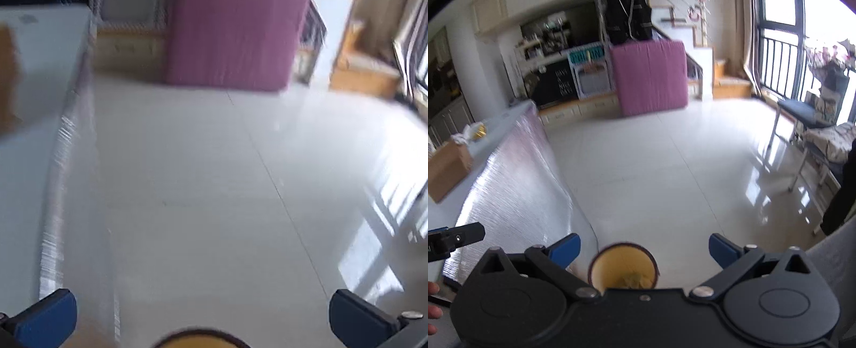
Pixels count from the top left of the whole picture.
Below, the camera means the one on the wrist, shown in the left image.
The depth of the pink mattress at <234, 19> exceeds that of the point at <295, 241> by 0.57 meters.
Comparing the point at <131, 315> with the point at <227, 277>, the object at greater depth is the point at <227, 277>.
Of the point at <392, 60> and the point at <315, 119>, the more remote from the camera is the point at <392, 60>.
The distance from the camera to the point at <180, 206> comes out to 1.37 meters.
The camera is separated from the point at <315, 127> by 2.05 meters.
